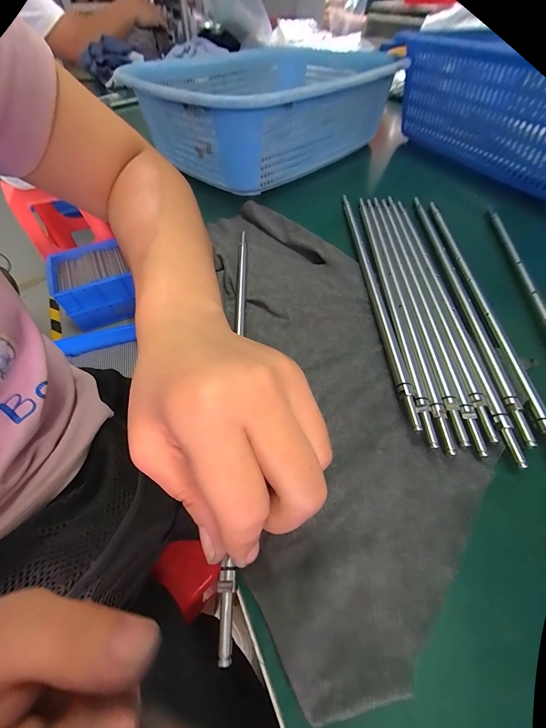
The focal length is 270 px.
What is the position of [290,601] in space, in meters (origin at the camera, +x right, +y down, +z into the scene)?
(0.007, 0.091, 0.105)

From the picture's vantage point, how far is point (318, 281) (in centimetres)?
22.3

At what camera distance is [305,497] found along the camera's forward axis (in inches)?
3.64

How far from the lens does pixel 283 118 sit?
268 millimetres

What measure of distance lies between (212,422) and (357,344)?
12.7 cm

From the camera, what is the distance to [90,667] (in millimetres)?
86

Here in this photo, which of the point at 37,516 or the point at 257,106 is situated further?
the point at 257,106

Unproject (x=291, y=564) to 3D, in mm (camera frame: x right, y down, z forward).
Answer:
(8, 83, 114)

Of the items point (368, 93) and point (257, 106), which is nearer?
point (257, 106)

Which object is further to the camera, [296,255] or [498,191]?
[498,191]

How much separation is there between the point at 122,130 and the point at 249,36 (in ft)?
2.652

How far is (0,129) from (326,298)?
21.7 centimetres

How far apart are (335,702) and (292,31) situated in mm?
1123

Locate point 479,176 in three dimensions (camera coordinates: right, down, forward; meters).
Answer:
(0.251, -0.228, 0.335)

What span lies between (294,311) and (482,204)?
11.67 inches

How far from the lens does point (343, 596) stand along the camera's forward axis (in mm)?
108

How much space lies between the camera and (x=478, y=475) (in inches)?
5.25

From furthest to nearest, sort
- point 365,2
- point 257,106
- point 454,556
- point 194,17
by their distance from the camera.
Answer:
1. point 194,17
2. point 365,2
3. point 257,106
4. point 454,556

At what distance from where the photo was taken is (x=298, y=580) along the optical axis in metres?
0.110

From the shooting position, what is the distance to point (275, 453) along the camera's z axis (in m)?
0.092

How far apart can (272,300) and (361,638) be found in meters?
0.187

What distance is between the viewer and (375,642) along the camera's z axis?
0.101 meters

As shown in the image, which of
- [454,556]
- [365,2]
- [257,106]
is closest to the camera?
[454,556]
